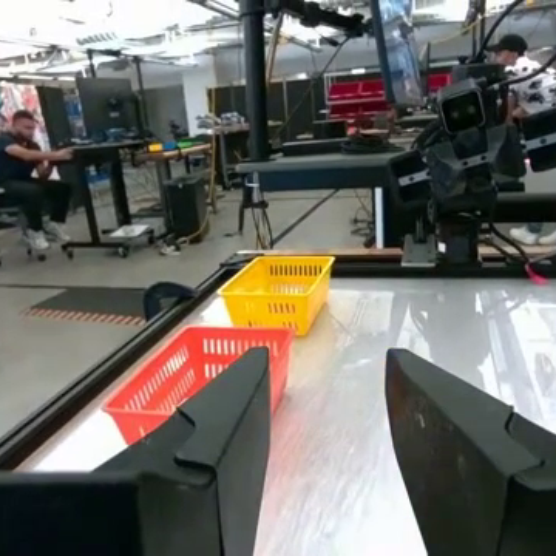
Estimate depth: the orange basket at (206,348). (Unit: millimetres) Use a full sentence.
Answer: The orange basket at (206,348) lies at roughly 486 mm from the camera.
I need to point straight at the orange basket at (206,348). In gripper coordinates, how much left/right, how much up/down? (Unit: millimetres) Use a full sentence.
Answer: The alignment correction needed for the orange basket at (206,348) in the gripper frame is 87 mm left and 170 mm down.
